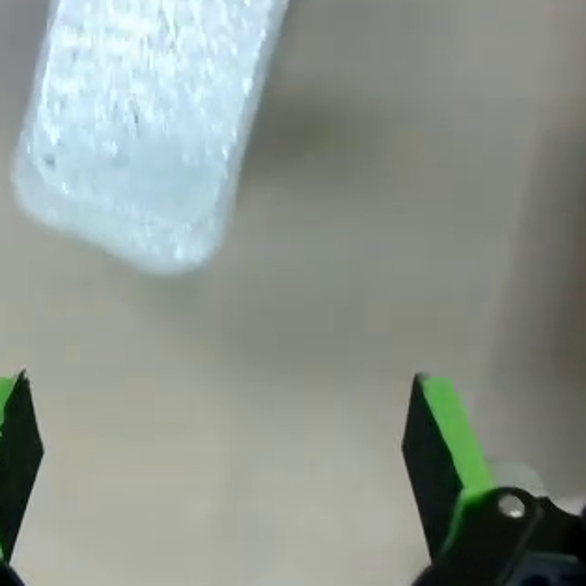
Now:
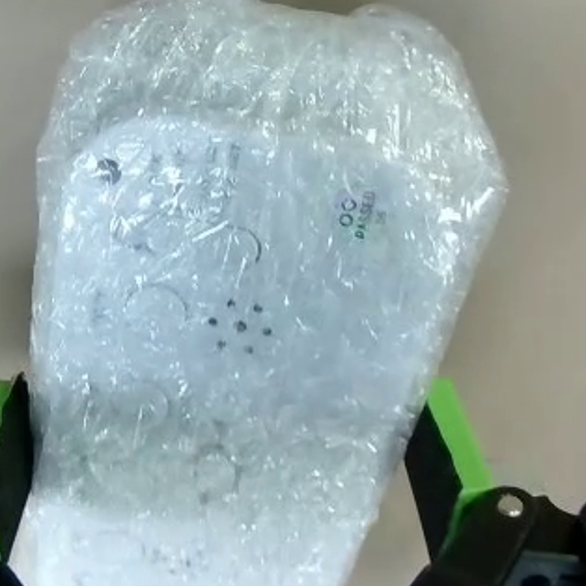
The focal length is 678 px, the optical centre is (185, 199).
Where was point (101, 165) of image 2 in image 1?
out of view
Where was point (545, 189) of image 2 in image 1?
out of view
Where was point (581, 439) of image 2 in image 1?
[442, 138]
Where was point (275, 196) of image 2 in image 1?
out of view
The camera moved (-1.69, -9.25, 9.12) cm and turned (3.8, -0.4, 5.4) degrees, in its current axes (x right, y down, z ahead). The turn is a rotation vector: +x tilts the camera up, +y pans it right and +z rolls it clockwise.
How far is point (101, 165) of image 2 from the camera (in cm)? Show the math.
In image 1: out of view, so can't triangulate
Depth ≈ 11.0 cm
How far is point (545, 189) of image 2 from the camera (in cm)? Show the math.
In image 1: out of view, so can't triangulate
Depth ≈ 15.4 cm
